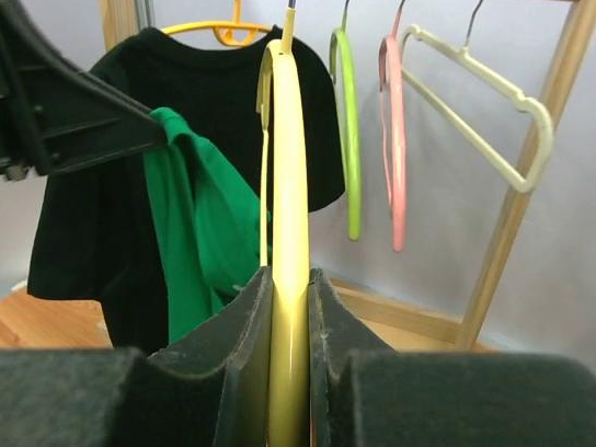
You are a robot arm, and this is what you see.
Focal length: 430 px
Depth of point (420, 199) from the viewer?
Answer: The depth is 73.4 cm.
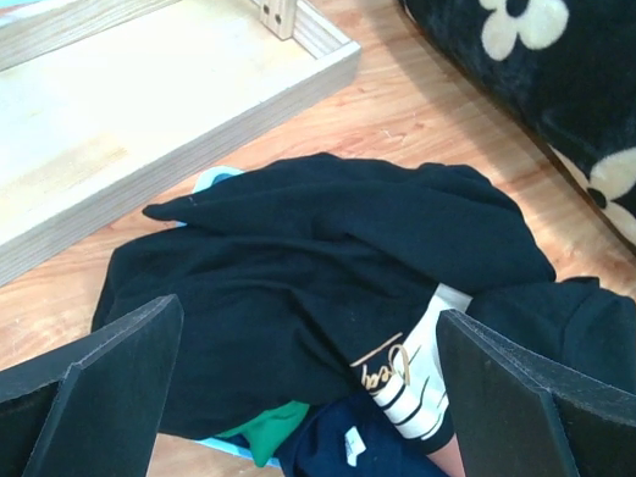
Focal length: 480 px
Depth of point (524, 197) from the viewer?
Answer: The depth is 55.4 cm.
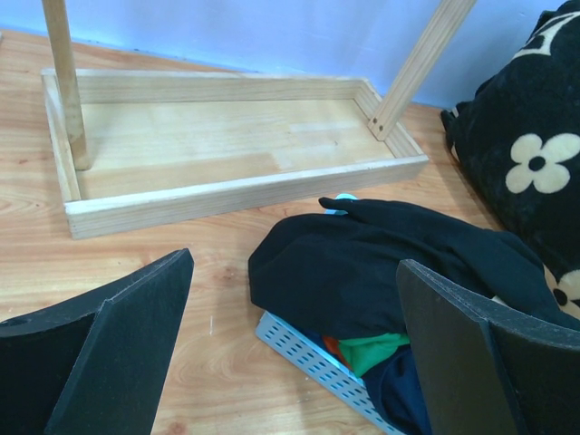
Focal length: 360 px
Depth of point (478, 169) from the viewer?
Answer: The depth is 67.0 cm.
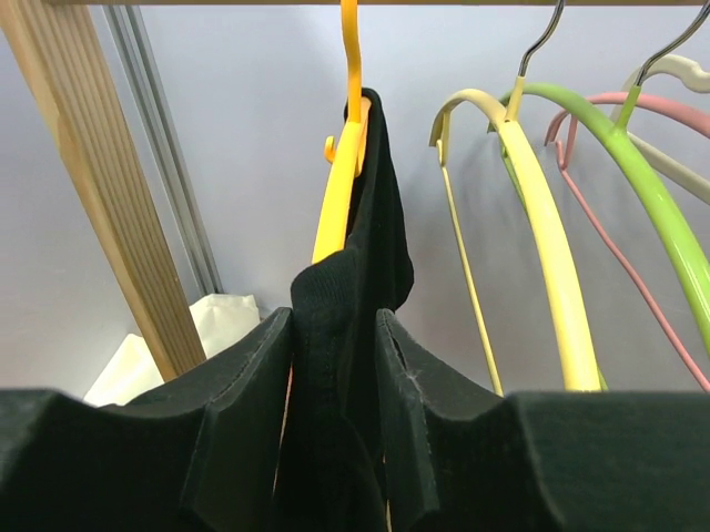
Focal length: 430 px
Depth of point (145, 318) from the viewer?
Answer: The depth is 33.5 cm.
